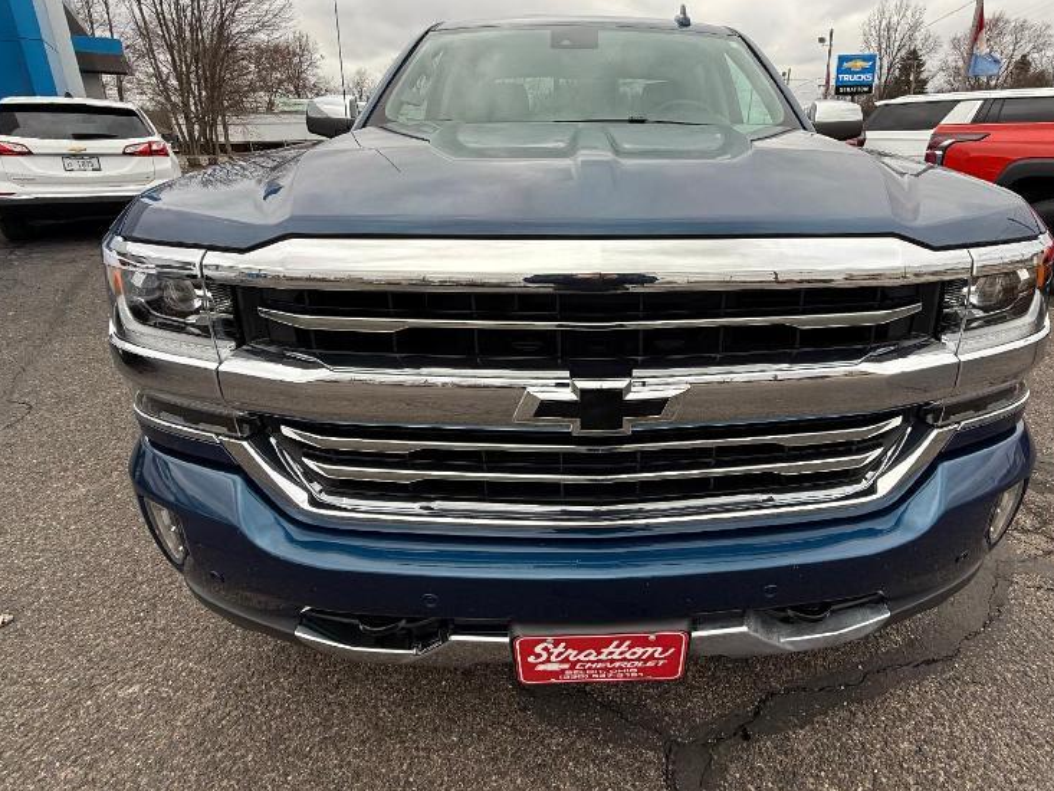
| larger by longest dimension, the truck hood vs the truck grille chrome trim seen at (585, 266) | the truck hood |
| shallower of the truck hood and the truck windshield glass | the truck hood |
| the truck windshield glass length | 1.4 m |
